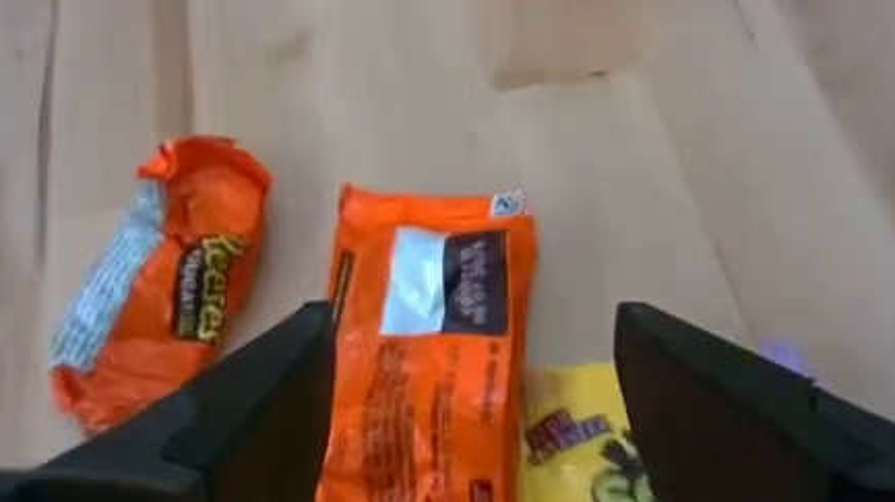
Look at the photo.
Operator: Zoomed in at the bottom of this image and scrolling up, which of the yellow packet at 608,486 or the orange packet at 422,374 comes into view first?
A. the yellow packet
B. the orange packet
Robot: A.
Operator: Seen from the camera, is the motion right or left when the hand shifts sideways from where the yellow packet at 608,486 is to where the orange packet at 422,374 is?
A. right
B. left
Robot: B.
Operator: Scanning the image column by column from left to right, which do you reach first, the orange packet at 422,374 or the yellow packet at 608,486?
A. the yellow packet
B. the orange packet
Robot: B.
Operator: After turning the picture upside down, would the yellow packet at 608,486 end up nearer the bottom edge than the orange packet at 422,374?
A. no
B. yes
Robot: A.
